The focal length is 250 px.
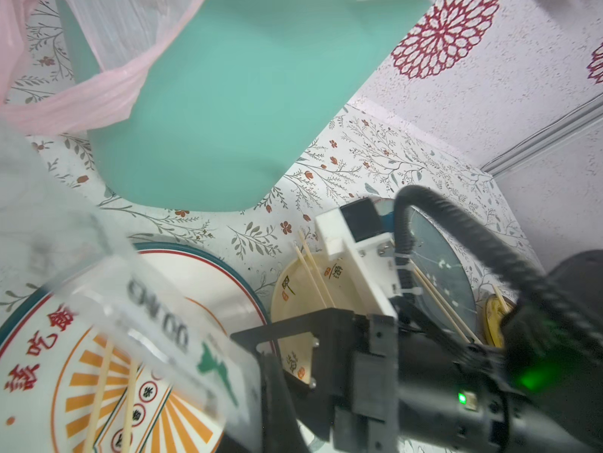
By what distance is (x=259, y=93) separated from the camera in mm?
132

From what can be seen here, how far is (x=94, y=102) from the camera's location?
10.1cm

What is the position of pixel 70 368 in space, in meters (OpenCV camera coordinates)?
(-0.152, 0.087, 0.147)

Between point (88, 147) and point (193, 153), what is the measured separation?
0.142m

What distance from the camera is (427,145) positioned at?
2.171ft

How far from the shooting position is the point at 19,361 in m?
0.131

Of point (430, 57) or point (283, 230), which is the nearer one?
point (283, 230)

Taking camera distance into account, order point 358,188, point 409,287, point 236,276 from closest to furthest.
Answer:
point 409,287
point 236,276
point 358,188

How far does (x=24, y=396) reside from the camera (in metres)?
0.130

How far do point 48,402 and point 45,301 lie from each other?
0.058 meters

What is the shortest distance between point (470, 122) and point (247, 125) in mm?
732

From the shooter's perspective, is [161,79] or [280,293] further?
[280,293]

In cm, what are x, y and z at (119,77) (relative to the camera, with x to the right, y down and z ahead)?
(-7.4, -5.7, 9.4)

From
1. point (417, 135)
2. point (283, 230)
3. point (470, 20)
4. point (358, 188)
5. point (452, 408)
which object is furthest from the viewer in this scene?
point (417, 135)

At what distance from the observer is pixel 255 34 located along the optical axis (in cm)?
10.4

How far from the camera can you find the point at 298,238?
0.308m

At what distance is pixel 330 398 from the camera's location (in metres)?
0.141

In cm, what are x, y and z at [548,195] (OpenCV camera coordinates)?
(63.3, -7.6, 75.6)

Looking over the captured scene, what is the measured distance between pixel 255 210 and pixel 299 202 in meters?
0.068

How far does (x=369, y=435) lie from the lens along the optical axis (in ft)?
0.415

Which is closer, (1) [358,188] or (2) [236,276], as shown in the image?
(2) [236,276]

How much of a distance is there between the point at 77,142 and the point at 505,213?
0.891 metres

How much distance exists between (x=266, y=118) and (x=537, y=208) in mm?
891
